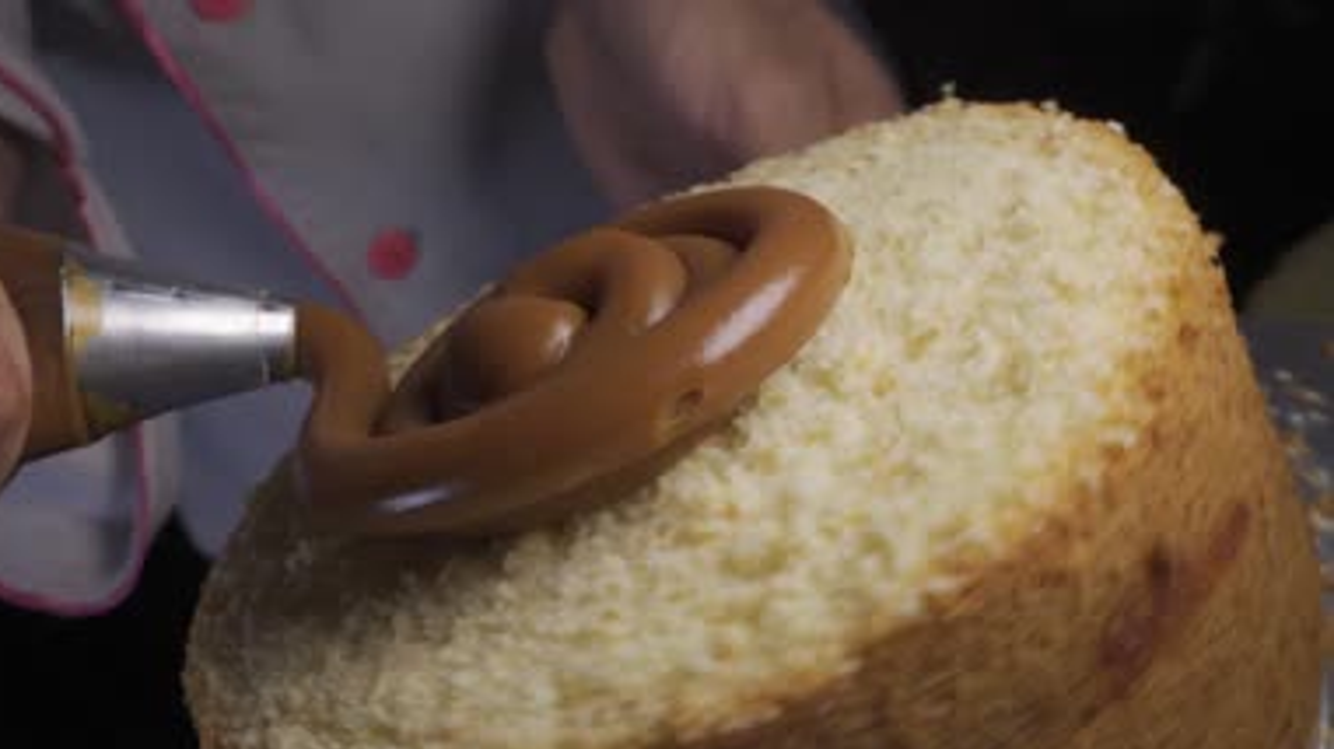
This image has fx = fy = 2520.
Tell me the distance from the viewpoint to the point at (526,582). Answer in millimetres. It's 448 millimetres away.
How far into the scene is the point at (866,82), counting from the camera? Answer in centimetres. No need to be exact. It's about 62 centimetres away.
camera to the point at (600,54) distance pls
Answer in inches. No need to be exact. Around 25 inches.
